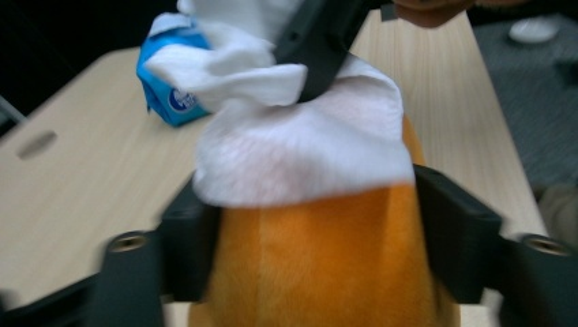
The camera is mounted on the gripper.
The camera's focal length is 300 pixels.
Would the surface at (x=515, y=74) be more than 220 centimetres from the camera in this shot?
no
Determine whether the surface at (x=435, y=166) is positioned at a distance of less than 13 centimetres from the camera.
no
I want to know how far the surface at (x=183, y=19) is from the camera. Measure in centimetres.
The depth is 30 centimetres.
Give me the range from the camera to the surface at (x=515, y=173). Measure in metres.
About 0.19 metres.
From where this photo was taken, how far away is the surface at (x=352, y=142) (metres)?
Looks like 0.09 metres.
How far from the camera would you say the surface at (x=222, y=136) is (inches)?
About 3 inches.
